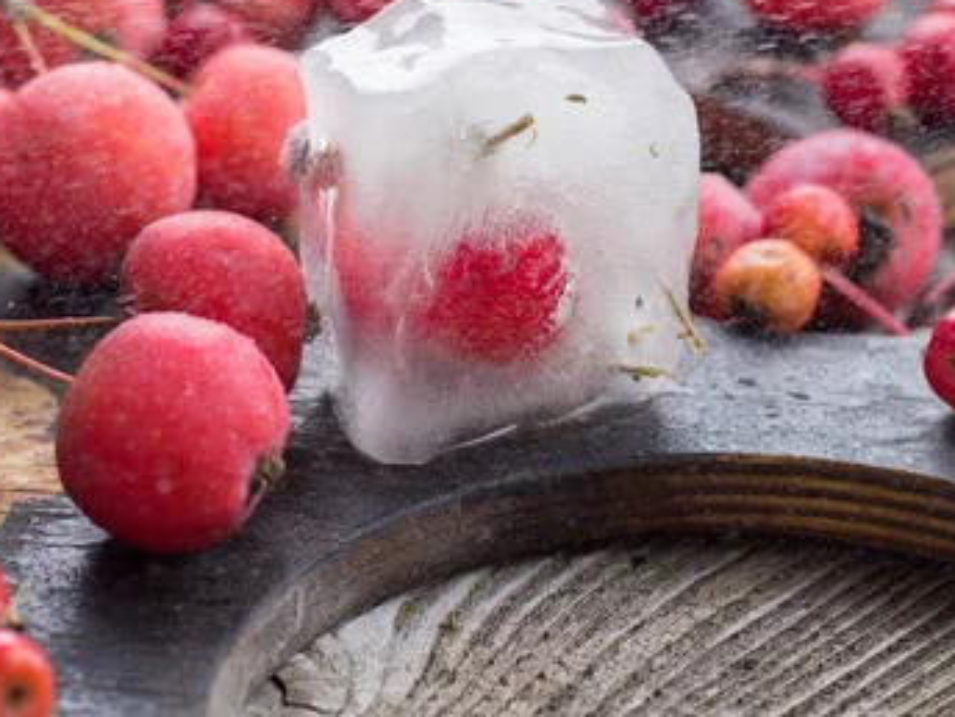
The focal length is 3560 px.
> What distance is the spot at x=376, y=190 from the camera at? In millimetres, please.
That's 380 millimetres.
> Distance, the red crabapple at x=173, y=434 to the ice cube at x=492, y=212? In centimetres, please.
It comes to 4.6 centimetres.
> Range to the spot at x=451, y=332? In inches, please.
15.1 inches.
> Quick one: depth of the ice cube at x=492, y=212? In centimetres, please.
That's 38.0 centimetres.
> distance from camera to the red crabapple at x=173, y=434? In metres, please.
I'd estimate 0.356 metres.
